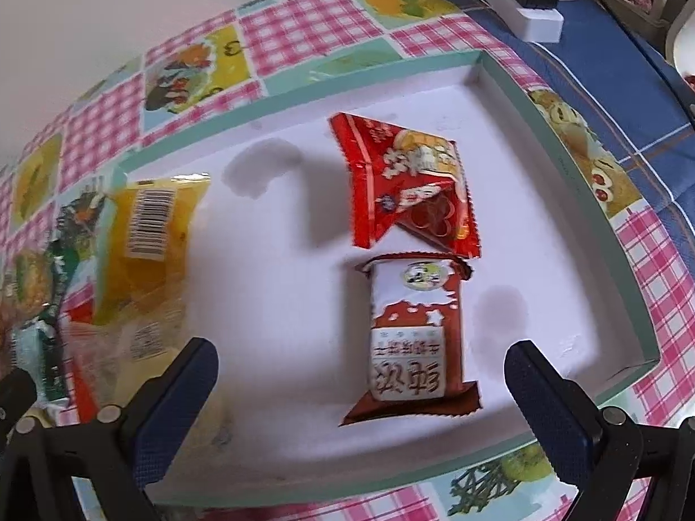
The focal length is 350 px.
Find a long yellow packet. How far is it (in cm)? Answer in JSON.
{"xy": [144, 270], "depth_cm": 15.8}
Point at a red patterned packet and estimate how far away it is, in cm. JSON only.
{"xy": [407, 174], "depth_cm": 15.2}
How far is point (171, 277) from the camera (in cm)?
17.2
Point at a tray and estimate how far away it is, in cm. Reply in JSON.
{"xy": [278, 293], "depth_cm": 18.6}
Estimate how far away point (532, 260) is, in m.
0.175
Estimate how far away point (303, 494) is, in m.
0.124
